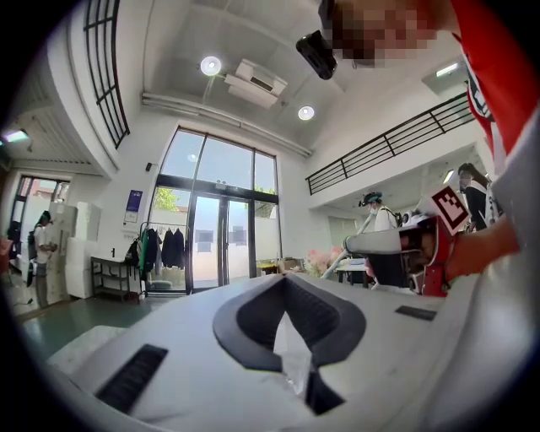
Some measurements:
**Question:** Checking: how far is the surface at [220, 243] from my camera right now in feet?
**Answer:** 10.1 ft

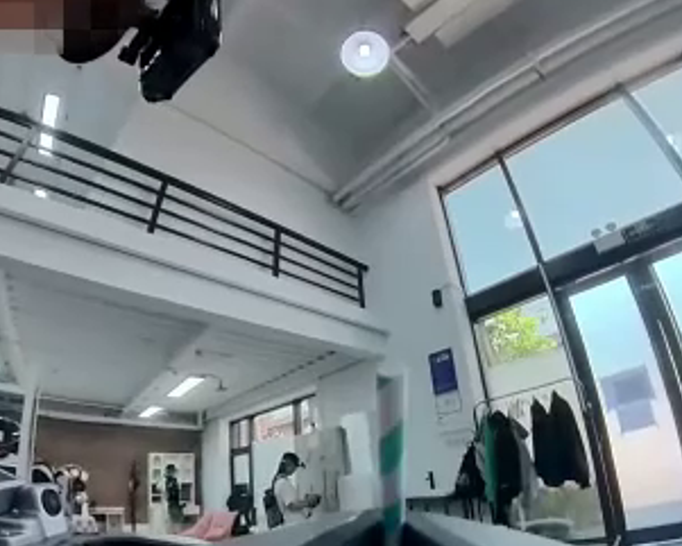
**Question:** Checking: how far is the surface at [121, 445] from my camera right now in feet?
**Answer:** 18.7 ft

